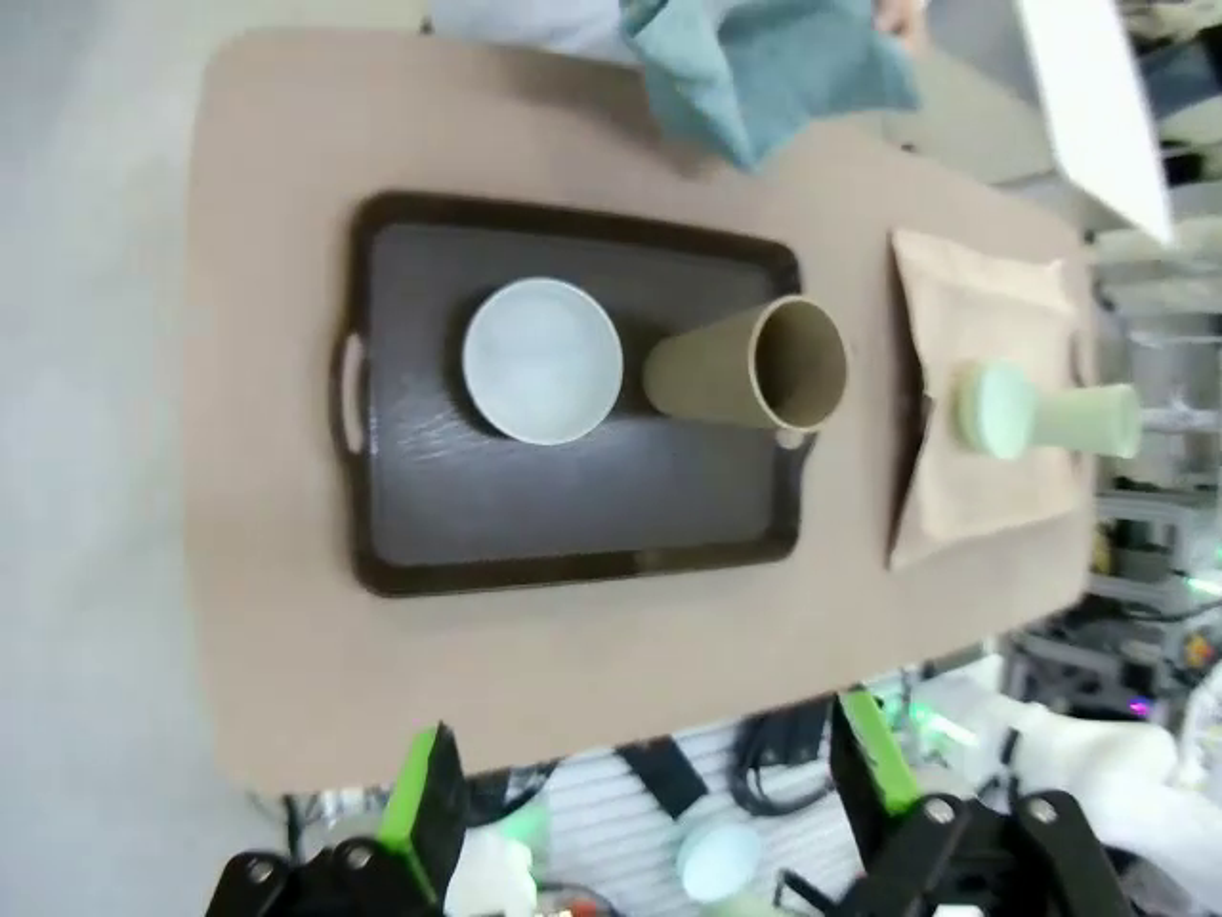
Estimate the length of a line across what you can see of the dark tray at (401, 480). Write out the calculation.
Physical size ≈ 30.8 cm
Edges: (571, 211), (571, 581)
Size in the image = 581 - 211 = 370 px
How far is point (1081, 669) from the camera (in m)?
1.94
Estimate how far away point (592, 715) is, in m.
0.61
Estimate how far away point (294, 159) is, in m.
0.43
